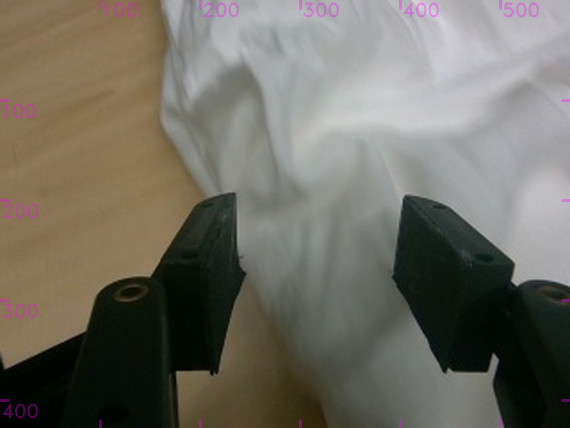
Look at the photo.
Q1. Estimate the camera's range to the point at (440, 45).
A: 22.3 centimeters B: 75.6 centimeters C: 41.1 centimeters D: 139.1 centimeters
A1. A

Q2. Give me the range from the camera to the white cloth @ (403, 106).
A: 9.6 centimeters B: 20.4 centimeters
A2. B

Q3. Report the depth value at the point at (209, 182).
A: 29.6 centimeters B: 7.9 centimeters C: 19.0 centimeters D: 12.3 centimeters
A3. C

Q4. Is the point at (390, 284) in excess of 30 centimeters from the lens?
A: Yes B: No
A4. B

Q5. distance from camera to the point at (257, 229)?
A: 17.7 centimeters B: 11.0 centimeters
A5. A

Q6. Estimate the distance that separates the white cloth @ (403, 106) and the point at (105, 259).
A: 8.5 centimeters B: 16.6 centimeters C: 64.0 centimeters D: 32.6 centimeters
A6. B

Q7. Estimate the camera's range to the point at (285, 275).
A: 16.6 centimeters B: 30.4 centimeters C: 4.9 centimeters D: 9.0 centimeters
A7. A

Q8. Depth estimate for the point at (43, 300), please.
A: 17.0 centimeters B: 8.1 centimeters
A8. A

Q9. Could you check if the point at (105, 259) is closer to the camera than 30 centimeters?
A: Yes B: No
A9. A

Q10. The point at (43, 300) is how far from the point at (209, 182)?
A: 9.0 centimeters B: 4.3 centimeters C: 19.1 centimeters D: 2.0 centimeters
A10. A

